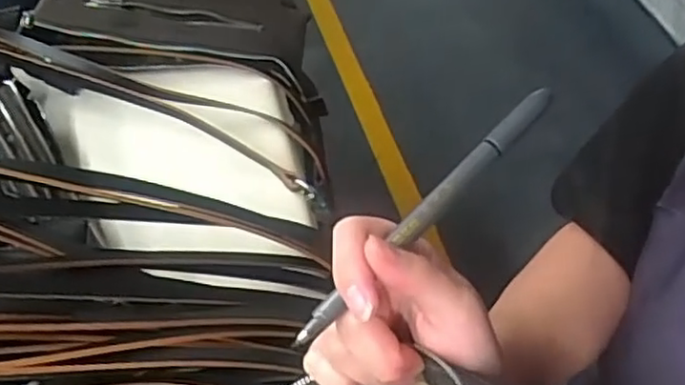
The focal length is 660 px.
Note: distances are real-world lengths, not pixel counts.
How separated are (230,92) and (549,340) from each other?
36.1 cm

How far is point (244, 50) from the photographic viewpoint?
0.581 meters

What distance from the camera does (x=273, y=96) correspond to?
0.595 meters

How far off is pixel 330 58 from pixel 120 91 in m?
1.326

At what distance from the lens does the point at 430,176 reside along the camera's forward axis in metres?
2.088

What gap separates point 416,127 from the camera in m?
2.020

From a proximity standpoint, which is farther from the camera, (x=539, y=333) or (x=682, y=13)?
(x=682, y=13)

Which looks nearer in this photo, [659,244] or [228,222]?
[659,244]

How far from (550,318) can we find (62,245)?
0.897ft

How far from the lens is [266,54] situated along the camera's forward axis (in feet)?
1.916

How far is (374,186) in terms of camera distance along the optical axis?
6.518 ft

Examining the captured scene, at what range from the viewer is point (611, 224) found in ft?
1.283

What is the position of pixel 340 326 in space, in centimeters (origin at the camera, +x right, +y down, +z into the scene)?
(-0.1, 5.5, 27.2)

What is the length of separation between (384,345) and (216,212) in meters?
0.190

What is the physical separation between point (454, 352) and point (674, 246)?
4.89 inches

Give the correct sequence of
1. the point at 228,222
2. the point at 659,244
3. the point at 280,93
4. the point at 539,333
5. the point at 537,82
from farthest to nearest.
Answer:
the point at 537,82 > the point at 280,93 > the point at 228,222 > the point at 539,333 > the point at 659,244

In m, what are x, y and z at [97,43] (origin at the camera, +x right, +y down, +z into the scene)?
(-0.208, -0.127, 0.560)

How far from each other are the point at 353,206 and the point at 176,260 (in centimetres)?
160.2

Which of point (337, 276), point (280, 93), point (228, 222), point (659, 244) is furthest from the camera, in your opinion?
point (280, 93)

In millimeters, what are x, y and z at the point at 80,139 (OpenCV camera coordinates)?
(-220, -44, 552)

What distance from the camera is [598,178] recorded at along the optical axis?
404mm

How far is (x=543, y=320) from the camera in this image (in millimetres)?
361

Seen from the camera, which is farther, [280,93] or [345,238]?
[280,93]
